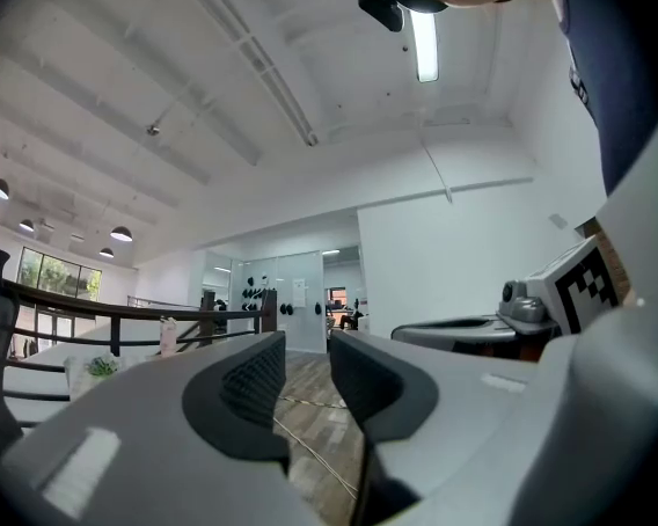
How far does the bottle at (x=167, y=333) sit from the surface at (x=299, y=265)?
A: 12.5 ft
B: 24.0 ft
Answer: A
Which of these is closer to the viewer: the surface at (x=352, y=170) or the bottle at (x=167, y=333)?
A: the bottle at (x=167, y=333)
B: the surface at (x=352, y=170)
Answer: A
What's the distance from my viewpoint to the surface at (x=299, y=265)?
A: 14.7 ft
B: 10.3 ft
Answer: A
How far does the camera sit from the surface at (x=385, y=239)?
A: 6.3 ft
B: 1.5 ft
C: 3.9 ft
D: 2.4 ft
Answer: A
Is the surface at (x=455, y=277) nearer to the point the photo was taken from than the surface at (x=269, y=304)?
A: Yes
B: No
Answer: A
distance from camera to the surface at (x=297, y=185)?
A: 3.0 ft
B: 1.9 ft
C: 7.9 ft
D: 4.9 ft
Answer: C
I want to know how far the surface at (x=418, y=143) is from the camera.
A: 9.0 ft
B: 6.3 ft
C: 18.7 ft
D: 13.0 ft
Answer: B
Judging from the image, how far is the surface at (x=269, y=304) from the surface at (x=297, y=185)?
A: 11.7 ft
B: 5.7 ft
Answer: B
